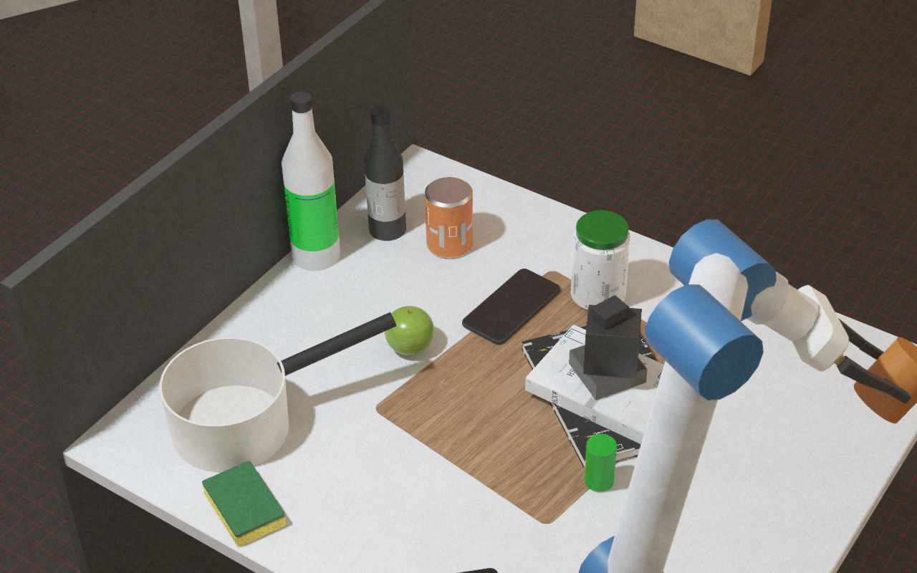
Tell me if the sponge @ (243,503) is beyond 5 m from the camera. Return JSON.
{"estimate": false}
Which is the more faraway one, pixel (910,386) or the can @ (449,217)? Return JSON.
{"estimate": "can @ (449,217)"}
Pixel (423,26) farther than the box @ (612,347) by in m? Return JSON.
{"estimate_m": 2.56}
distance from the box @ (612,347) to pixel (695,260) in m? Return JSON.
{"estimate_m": 0.43}
